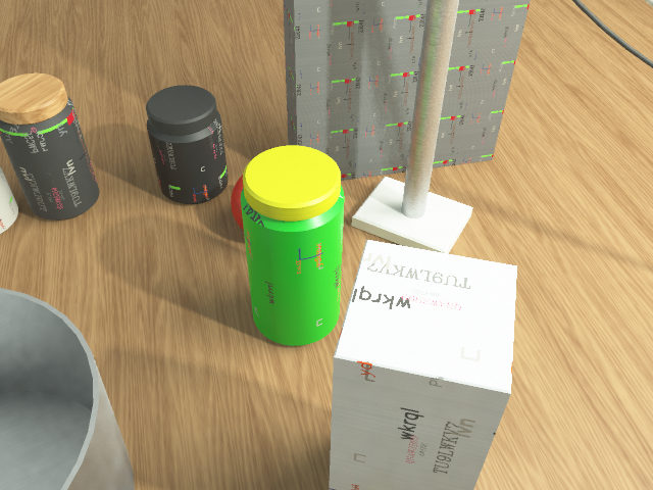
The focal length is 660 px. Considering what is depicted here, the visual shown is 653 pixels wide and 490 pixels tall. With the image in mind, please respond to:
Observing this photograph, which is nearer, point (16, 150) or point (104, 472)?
point (104, 472)

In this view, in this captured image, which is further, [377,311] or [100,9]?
[100,9]

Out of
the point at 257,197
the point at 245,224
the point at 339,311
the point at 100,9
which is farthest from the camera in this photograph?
the point at 100,9

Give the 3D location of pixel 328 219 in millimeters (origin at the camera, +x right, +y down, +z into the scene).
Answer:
(1, -17, 434)

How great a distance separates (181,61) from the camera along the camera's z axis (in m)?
0.829

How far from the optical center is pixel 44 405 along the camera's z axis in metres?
0.477

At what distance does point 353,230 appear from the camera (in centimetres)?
61.7

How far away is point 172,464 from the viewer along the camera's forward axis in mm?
451

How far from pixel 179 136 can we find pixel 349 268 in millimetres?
191

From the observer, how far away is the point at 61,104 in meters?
0.553

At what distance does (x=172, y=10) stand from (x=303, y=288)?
619mm

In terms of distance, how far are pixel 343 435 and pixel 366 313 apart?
0.229ft

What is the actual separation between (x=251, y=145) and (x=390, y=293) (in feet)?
1.439

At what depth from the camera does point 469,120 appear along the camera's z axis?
64.9 cm

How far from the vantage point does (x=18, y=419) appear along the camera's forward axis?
0.469 meters

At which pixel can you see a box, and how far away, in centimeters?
(420,370), 27.4 centimeters

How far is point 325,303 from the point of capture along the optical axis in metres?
0.493

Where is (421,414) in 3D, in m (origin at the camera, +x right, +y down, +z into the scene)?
(0.043, 0.076, 0.294)

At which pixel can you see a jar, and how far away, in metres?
(187, 144), 0.582 metres
